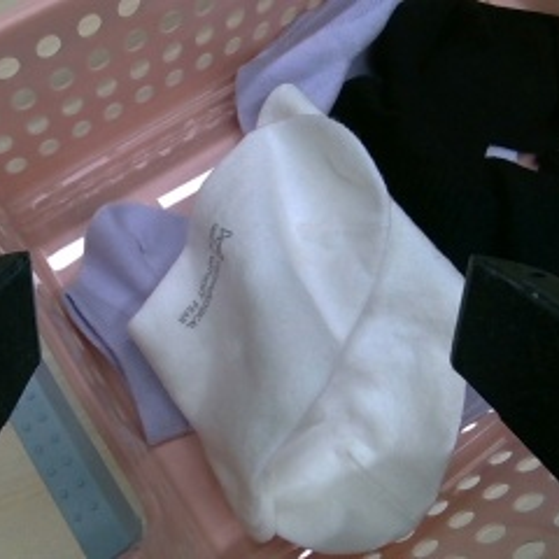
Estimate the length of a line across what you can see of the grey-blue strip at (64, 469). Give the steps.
Physical size ≈ 1.3 cm
Edges: (44, 481), (96, 451)
Size in the image = √((96 − 44)² + (481 − 451)²) = 60 px
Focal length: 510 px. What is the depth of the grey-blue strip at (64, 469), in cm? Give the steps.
Depth = focal length × physical size / size in the image = 510 × 1.3 / 60 = 11.1 cm
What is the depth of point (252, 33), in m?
0.218
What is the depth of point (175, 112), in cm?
22.8
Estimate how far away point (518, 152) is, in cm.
22.4
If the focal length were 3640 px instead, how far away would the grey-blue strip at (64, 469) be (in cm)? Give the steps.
Depth = focal length × physical size / size in the image = 3640 × 1.3 / 60 = 78.9 cm
